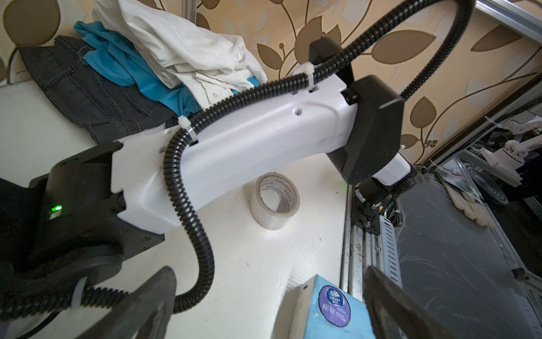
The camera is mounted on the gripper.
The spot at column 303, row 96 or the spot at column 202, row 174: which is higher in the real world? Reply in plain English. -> The spot at column 303, row 96 is higher.
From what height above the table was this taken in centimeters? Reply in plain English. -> It's 32 centimeters up.
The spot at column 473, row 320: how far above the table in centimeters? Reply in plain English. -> Its height is 0 centimeters.
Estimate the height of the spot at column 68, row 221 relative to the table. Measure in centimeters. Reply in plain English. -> Its height is 19 centimeters.
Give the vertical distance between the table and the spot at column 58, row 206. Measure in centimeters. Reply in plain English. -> Its height is 18 centimeters.
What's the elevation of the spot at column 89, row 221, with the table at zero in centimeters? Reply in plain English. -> It's 19 centimeters up.
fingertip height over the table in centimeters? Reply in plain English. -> The drop is 22 centimeters.
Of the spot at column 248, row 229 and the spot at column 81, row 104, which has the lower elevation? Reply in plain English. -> The spot at column 248, row 229 is lower.
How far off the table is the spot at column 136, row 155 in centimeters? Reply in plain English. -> Its height is 20 centimeters.
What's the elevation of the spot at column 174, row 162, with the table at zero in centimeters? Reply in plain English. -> Its height is 22 centimeters.
